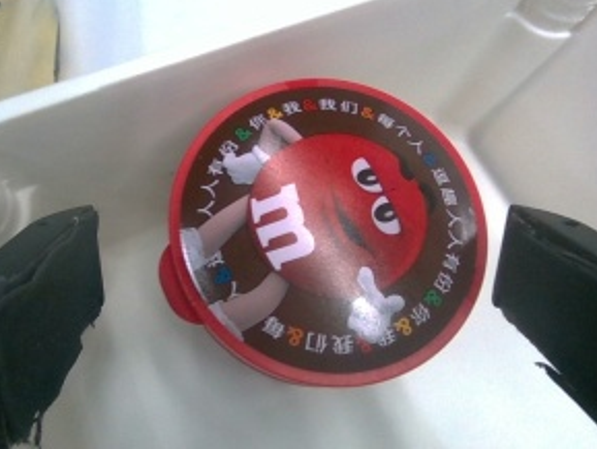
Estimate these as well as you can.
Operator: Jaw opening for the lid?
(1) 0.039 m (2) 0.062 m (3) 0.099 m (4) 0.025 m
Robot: (2) 0.062 m
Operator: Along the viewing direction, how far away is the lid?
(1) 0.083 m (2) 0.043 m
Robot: (1) 0.083 m
